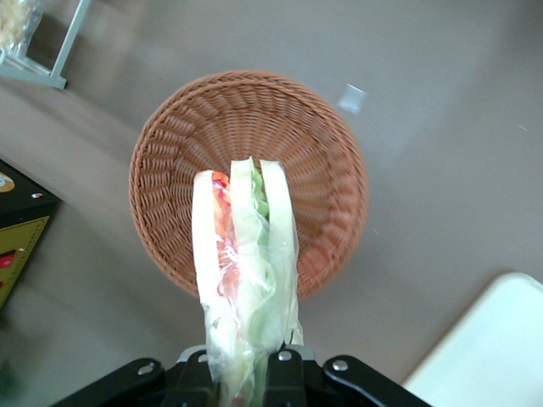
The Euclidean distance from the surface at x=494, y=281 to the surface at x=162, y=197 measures 467 millimetres.
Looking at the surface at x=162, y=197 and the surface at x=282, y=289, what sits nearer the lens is the surface at x=282, y=289.
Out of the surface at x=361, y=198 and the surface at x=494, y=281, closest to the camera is the surface at x=361, y=198.
